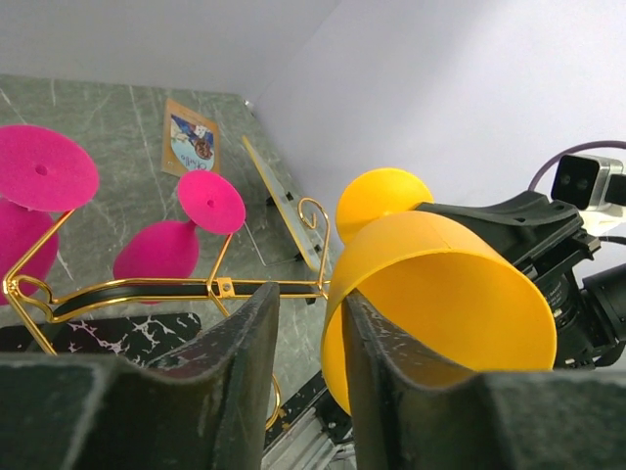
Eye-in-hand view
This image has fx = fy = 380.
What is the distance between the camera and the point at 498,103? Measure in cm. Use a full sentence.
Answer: The camera sees the point at 498,103 at a depth of 75.6 centimetres.
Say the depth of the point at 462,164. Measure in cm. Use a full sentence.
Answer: The point at 462,164 has a depth from the camera of 81.9 centimetres.
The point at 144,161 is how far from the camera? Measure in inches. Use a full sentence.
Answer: The z-distance from the camera to the point at 144,161 is 28.5 inches.
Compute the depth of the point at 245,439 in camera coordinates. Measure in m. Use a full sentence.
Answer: The point at 245,439 is at a depth of 0.074 metres.
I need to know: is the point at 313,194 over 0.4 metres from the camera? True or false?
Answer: True
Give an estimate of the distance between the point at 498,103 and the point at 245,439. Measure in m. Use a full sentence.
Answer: The point at 498,103 and the point at 245,439 are 0.840 metres apart.
